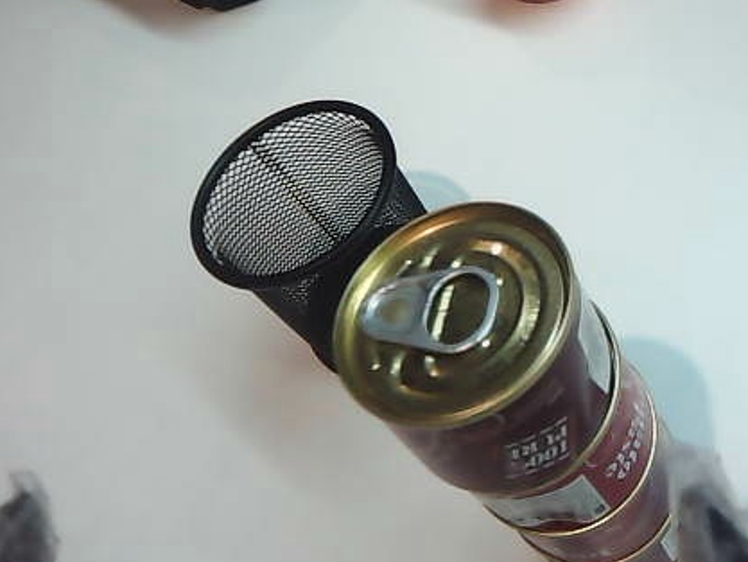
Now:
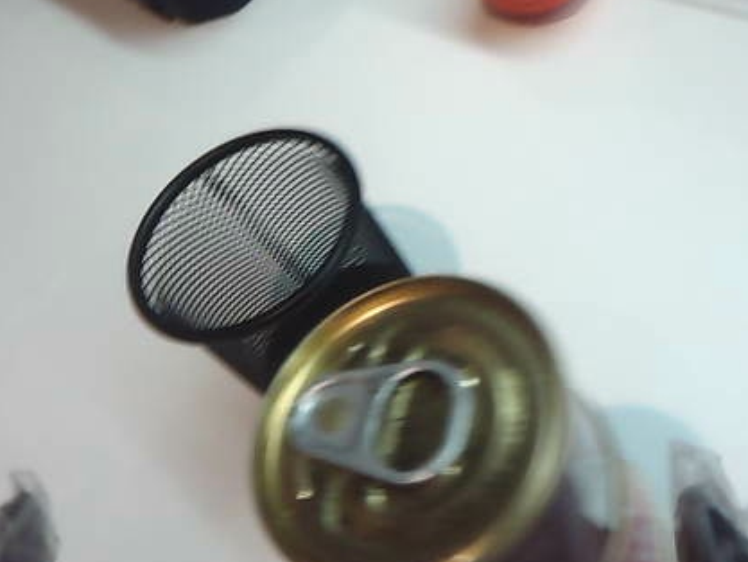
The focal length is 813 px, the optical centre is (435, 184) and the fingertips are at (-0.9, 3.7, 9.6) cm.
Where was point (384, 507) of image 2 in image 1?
[436, 370]
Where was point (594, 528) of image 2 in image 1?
[598, 389]
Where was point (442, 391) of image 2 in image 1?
[479, 287]
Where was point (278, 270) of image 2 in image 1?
[318, 229]
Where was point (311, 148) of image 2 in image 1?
[348, 117]
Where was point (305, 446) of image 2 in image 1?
[374, 332]
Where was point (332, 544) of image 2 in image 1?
[397, 399]
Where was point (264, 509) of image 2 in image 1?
[344, 378]
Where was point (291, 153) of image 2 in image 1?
[330, 122]
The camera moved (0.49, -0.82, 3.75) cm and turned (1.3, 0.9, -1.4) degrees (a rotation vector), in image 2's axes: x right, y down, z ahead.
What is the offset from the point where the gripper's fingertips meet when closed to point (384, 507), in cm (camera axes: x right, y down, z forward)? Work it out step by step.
In image 1: (436, 370)
Lens distortion: small
With the camera's turn undone = (436, 370) rotated by (-1.3, -0.9, 1.4) degrees = (418, 389)
Shift in y = 389 - 507 = -118 px
Pixels from centre = 389 - 184 = 205 px
Depth = (focal length × move down - pixels from centre × move ahead) / shift = (813 × (-0.82) - 205 × 3.75) / (-118) = (-666.66 - 768.75) / (-118) = -1435.41 / (-118) = 12.2 cm
Right of the camera = (x - centre x) × depth / focal length = (384 - 435) × 12.2 / 813 = -0.8 cm
Down from the camera = (y - centre y) × depth / focal length = (507 - 184) × 12.2 / 813 = 4.8 cm
Offset = (right, down, depth) - fingertips = (-0.8, 4.8, 12.2) - (-0.9, 3.7, 9.6) = (0.1, 1.1, 2.6) cm
Would closing now pinch that exact spot? no
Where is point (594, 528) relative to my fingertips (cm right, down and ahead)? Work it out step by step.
In image 1: (598, 389)
Lens distortion: small
With the camera's turn undone = (598, 389) rotated by (-1.3, -0.9, 1.4) degrees = (580, 412)
Shift in y = 412 - 528 = -116 px
Pixels from centre = 412 - 184 = 228 px
Depth = (focal length × move down - pixels from centre × move ahead) / shift = (813 × (-0.82) - 228 × 3.75) / (-116) = (-666.66 - 855) / (-116) = -1521.66 / (-116) = 13.1 cm
Right of the camera = (x - centre x) × depth / focal length = (594 - 435) × 13.1 / 813 = 2.6 cm
Down from the camera = (y - centre y) × depth / focal length = (528 - 184) × 13.1 / 813 = 5.5 cm
Offset = (right, down, depth) - fingertips = (2.6, 5.5, 13.1) - (-0.9, 3.7, 9.6) = (3.5, 1.8, 3.5) cm
Would closing now pinch that exact spot? no
